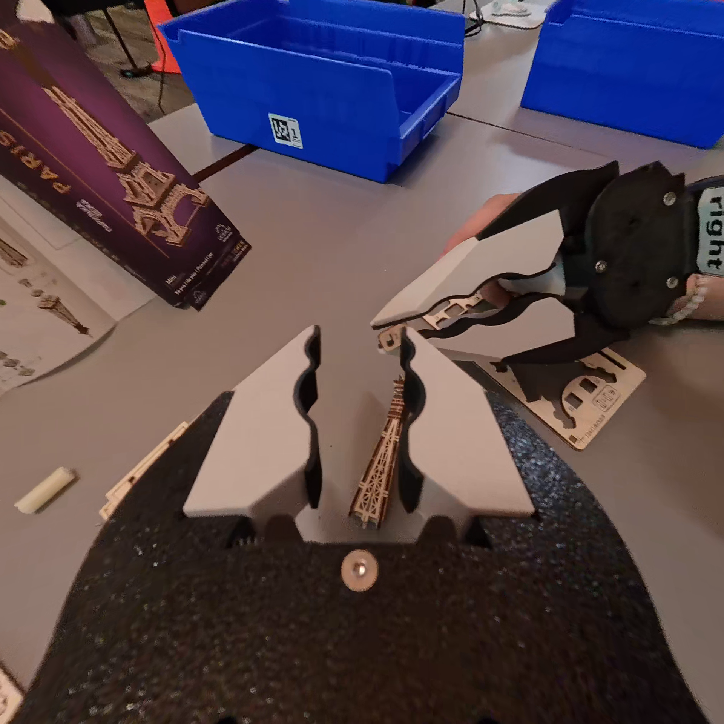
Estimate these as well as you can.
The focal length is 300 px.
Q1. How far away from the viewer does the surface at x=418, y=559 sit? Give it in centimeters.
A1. 5.2 centimeters

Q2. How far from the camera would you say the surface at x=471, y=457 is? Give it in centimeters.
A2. 7.4 centimeters

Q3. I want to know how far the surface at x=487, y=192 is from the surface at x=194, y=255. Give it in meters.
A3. 0.320 meters

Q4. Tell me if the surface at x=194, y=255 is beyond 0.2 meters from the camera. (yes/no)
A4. Yes

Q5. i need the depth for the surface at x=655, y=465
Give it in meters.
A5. 0.194 meters

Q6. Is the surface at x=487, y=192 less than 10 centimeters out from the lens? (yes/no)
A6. No

